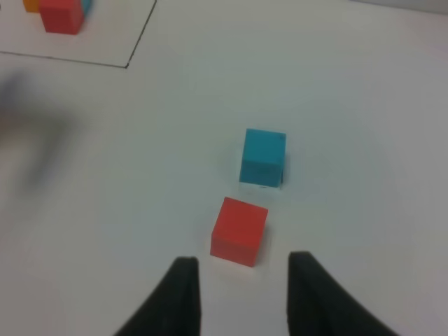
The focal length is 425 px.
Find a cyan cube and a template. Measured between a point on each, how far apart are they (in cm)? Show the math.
Cyan cube: pixel (264, 156), depth: about 41.1 cm
Template: pixel (105, 38), depth: about 56.1 cm
Gap in the image plane: about 25.0 cm
Depth gap = 56.1 - 41.1 = 15.0 cm
Total distance = sqrt(gap in the image plane^2 + depth gap^2) = sqrt(25.0^2 + 15.0^2) = 29.2 cm
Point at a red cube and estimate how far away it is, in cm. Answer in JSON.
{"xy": [239, 230], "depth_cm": 36.3}
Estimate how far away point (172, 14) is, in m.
0.607
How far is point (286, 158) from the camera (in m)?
0.464
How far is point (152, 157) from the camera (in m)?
0.449
